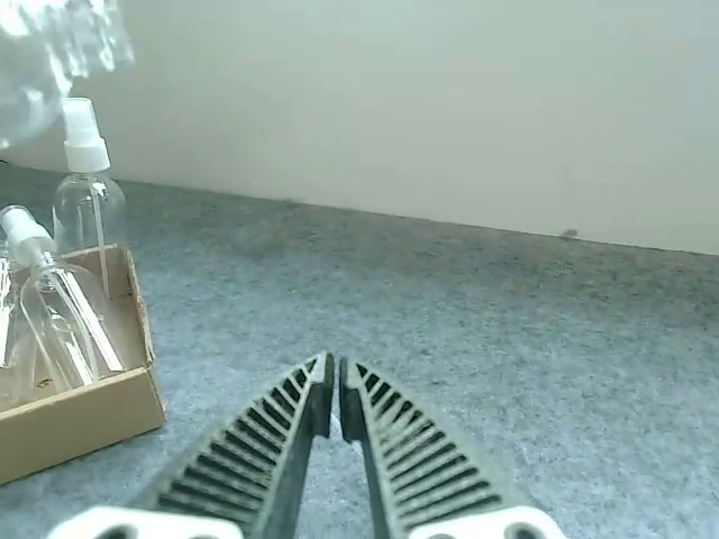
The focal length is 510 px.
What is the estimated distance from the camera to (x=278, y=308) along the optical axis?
36.1 centimetres

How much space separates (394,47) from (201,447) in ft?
1.270

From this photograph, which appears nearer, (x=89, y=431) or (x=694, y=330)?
(x=89, y=431)

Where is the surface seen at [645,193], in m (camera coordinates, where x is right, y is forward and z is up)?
(0.219, 0.407, 0.061)

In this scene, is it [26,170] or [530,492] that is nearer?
[530,492]

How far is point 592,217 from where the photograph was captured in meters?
0.430

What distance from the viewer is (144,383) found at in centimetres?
25.0

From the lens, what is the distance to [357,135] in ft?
1.506

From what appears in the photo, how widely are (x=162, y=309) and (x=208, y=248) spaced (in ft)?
0.288

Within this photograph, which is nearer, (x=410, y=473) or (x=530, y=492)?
(x=410, y=473)

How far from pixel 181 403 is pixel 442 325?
16.9cm

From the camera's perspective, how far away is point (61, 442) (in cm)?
24.5

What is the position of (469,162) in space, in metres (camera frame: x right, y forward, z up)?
(0.084, 0.439, 0.094)

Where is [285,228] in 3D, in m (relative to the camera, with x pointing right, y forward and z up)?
(-0.079, 0.465, 0.038)

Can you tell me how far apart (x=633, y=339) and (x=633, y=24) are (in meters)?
0.218

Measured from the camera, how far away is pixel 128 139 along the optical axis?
1.779 ft

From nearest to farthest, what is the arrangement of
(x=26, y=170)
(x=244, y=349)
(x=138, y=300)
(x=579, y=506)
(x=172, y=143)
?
1. (x=579, y=506)
2. (x=138, y=300)
3. (x=244, y=349)
4. (x=172, y=143)
5. (x=26, y=170)

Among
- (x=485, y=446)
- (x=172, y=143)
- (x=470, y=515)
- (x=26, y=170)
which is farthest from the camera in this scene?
(x=26, y=170)

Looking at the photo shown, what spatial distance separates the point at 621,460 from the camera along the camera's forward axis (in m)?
0.250

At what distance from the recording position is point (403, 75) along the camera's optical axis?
0.420m

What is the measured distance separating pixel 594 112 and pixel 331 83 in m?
0.216

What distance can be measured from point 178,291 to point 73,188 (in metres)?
0.102

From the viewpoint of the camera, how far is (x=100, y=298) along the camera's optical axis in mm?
343
